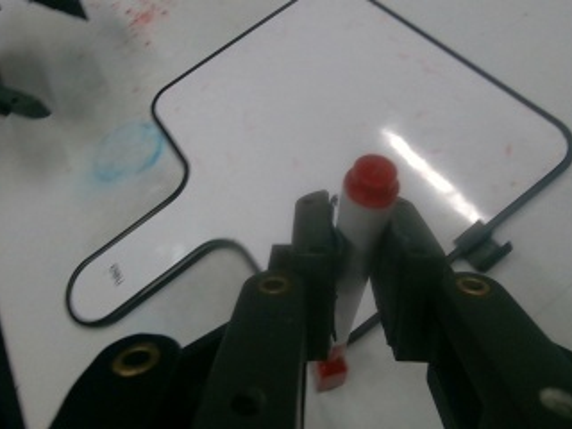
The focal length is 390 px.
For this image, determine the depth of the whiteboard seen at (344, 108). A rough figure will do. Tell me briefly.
In this image, the depth of the whiteboard seen at (344, 108) is roughly 22 cm.

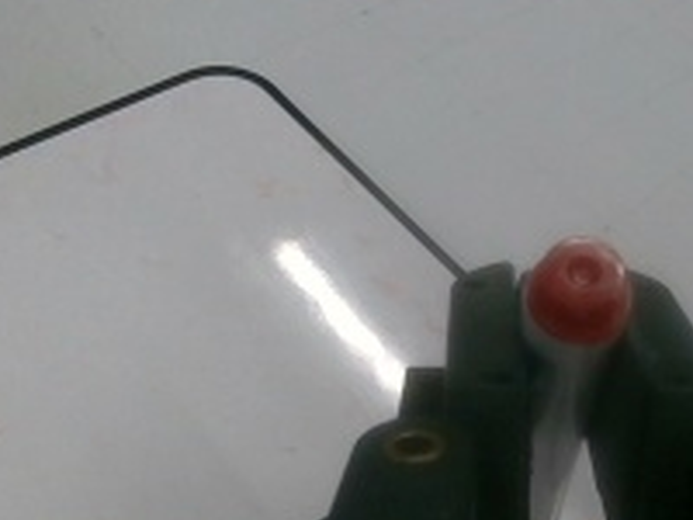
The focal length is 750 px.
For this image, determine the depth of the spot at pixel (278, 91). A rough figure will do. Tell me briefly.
In this image, the depth of the spot at pixel (278, 91) is roughly 25 cm.

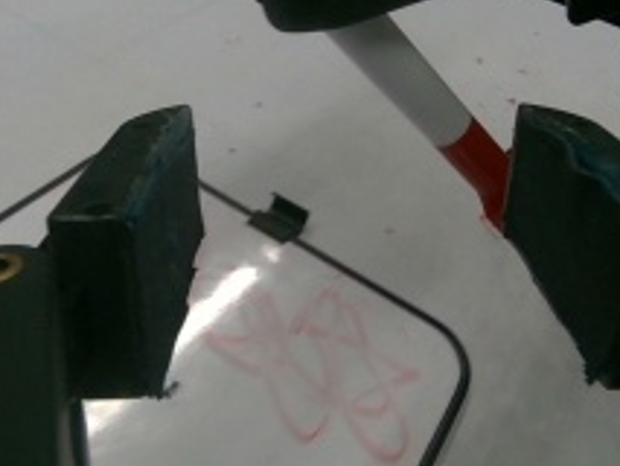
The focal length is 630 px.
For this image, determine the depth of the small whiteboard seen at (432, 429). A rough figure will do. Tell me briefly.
In this image, the depth of the small whiteboard seen at (432, 429) is roughly 19 cm.

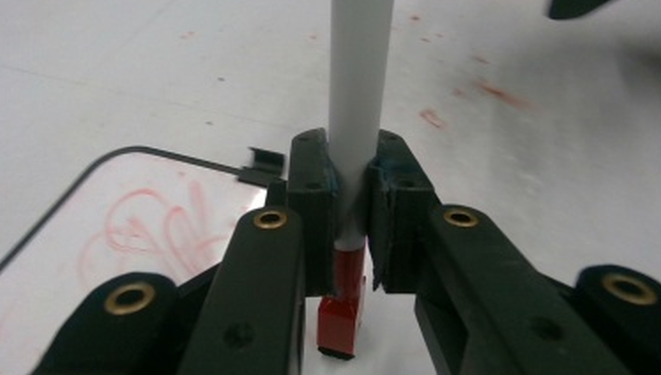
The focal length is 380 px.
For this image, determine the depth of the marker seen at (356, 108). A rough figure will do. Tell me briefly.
In this image, the depth of the marker seen at (356, 108) is roughly 8 cm.

